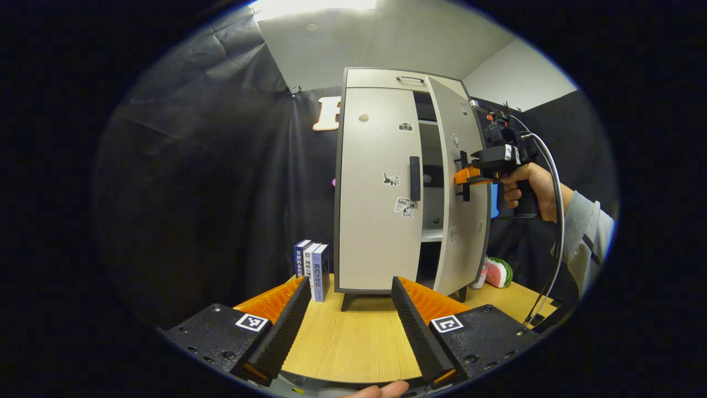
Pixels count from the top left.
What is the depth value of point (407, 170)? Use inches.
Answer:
19.3 in
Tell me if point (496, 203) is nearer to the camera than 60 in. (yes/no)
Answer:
Yes
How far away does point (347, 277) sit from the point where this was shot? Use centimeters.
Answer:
50.8 cm
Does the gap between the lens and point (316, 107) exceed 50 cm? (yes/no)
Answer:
Yes
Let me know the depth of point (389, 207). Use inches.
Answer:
19.5 in
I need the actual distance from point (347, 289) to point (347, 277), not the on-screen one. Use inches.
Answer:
2.2 in
